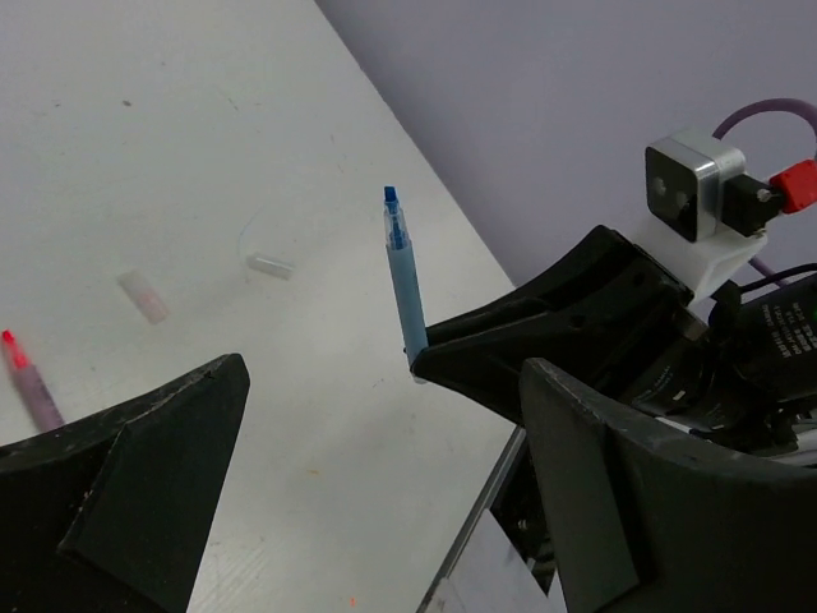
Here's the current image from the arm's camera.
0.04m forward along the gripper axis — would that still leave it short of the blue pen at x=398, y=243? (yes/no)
yes
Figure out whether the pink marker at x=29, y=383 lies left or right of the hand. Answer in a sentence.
To center on the pink marker at x=29, y=383, the arm must translate left.
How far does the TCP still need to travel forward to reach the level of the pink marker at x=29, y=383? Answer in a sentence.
Along the gripper's pointing direction, the pink marker at x=29, y=383 lies ahead of the fingertips by 0.065m.
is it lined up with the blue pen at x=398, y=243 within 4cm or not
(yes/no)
yes
